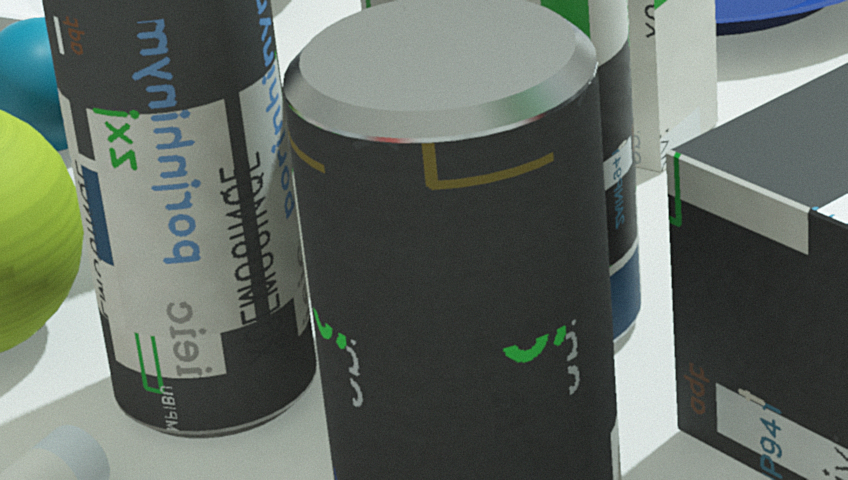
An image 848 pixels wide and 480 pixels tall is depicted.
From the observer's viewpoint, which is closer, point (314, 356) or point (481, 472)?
point (481, 472)

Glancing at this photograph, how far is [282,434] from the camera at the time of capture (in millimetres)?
582

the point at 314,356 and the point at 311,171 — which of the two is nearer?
the point at 311,171

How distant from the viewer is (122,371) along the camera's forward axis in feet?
1.904

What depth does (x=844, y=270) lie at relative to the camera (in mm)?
498

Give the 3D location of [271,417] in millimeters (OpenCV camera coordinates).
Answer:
(-38, 45, 582)

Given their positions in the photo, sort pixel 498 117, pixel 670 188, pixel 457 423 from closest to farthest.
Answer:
pixel 498 117 → pixel 457 423 → pixel 670 188

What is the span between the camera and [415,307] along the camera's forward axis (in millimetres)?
476

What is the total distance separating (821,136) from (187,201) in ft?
0.487

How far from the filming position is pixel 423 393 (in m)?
0.486

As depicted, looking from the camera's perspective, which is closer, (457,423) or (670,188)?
(457,423)

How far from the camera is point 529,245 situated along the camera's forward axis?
472mm

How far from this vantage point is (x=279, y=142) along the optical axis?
22.05 inches

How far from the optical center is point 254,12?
0.540 m

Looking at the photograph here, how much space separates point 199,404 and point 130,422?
0.093ft

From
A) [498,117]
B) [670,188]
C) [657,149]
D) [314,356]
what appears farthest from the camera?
[657,149]

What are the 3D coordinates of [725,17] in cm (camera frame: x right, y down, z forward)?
(10.0, -7.4, 77.0)

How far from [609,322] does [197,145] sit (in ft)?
0.353

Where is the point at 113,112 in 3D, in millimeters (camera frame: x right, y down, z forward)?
(-72, -30, 537)

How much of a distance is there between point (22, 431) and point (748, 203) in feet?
0.659

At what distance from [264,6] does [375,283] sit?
0.320 ft

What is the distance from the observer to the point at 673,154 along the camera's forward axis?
52.9 cm

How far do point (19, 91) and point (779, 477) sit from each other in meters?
0.284
